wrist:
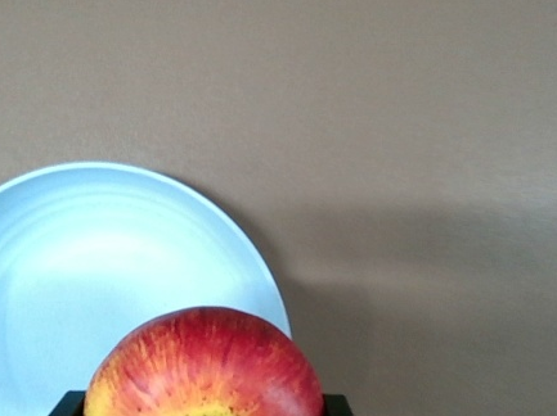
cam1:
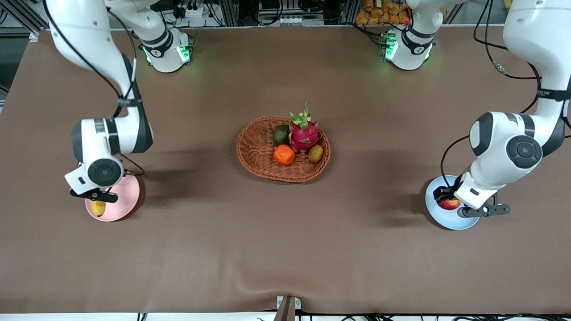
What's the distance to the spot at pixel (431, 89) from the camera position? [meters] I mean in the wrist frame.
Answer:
0.270 metres
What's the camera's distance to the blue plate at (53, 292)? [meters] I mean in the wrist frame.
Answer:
0.254 metres
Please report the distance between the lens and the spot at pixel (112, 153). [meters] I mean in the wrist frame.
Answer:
0.263 metres
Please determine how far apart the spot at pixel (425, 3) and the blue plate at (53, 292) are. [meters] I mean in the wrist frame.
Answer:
0.246 metres
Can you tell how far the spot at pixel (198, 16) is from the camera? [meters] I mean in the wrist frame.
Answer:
0.266 metres
